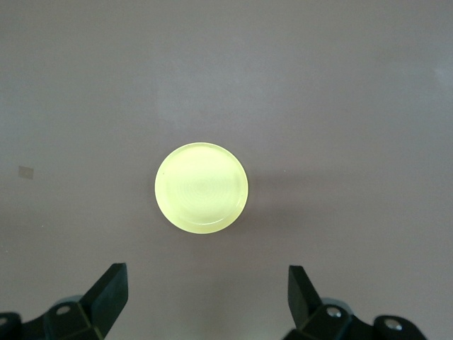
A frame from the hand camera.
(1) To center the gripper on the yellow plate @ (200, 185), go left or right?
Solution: Left.
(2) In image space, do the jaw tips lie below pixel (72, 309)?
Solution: No.
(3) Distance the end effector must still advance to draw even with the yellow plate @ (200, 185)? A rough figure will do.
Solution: 40 centimetres.
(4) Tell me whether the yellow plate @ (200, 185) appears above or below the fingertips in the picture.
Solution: Above.
